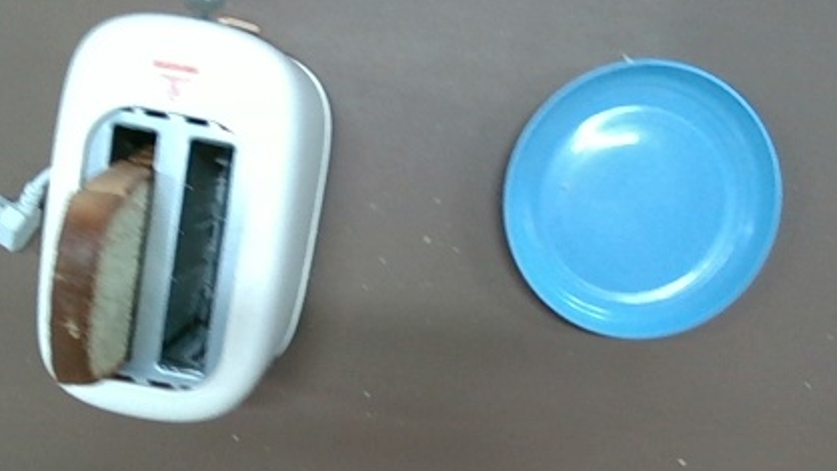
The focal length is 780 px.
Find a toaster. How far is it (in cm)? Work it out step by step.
Position in the image: (187, 95)
Opposite edges: (146, 418), (212, 21)
Apparent size = sqrt((212 - 146)^2 + (418 - 21)^2) = 402 px
True size: about 21.9 cm
Distance from the camera = focal length * true size / apparent size = 780 * 21.9 / 402 = 42.5 cm
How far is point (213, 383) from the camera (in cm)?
43.2
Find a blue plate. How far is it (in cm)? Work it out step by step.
Position in the image: (641, 211)
Opposite edges: (503, 199), (781, 199)
Apparent size = 781 - 503 = 278 px
True size: about 19.9 cm
Distance from the camera = focal length * true size / apparent size = 780 * 19.9 / 278 = 55.8 cm
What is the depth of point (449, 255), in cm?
58.4
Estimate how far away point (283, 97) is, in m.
0.412
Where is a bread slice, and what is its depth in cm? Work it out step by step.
Position in the image: (107, 219)
Opposite edges: (81, 383), (112, 165)
Apparent size = sqrt((112 - 81)^2 + (383 - 165)^2) = 220 px
True size: about 10.9 cm
Distance from the camera = focal length * true size / apparent size = 780 * 10.9 / 220 = 38.6 cm
